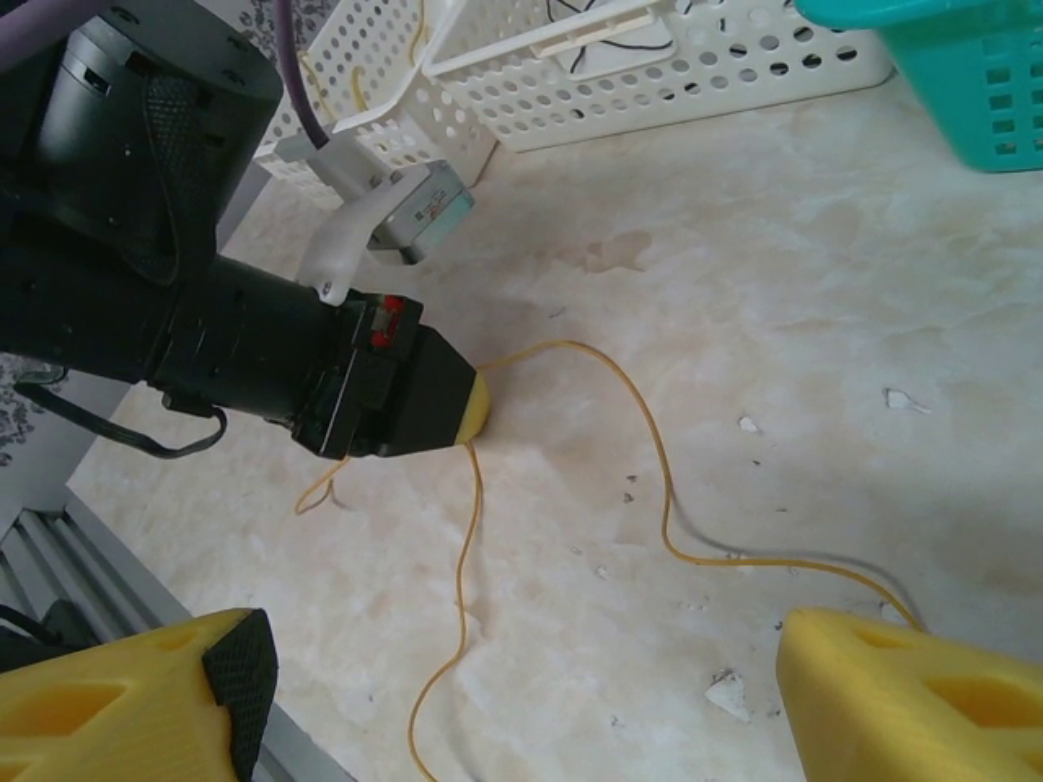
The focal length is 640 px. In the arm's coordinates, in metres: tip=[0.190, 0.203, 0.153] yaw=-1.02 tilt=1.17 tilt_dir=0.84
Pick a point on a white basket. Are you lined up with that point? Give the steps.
White basket: pixel (740, 56)
Spot straight below the gripper: (789, 747)
Error right in the picture ~ 0.057 m, ignoring height (the point only appears left of the landing spot because of the viewpoint)
Error up in the picture ~ 0.280 m
Picture right, in the arm's axes = (cos(yaw), sin(yaw)) = (cos(-1.02), sin(-1.02)) = (0.523, -0.852)
Picture up, in the arm's axes = (-sin(yaw), cos(yaw)) = (0.852, 0.523)
Move = error right * picture right + error up * picture up = 0.057 * (0.523, -0.852) + 0.280 * (0.852, 0.523) = (0.268, 0.098) m
Target = tip + move = (0.190, 0.203) + (0.268, 0.098) = (0.458, 0.301) m
Length of the move = sqrt(0.268**2 + 0.098**2) = 0.285 m
Lined up (within 0.02 m)? 0.285 >= 0.02, so no
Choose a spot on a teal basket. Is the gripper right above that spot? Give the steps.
Teal basket: pixel (968, 56)
Spot straight below the gripper: (789, 747)
Error right in the picture ~ 0.111 m
Error up in the picture ~ 0.163 m
Picture right, in the arm's axes = (cos(yaw), sin(yaw)) = (cos(-1.02), sin(-1.02)) = (0.523, -0.852)
Picture up, in the arm's axes = (-sin(yaw), cos(yaw)) = (0.852, 0.523)
Move = error right * picture right + error up * picture up = 0.111 * (0.523, -0.852) + 0.163 * (0.852, 0.523) = (0.197, -0.009) m
Target = tip + move = (0.190, 0.203) + (0.197, -0.009) = (0.387, 0.194) m
Length of the move = sqrt(0.197**2 + (-0.009)**2) = 0.197 m
Lined up (within 0.02 m)? 0.197 >= 0.02, so no
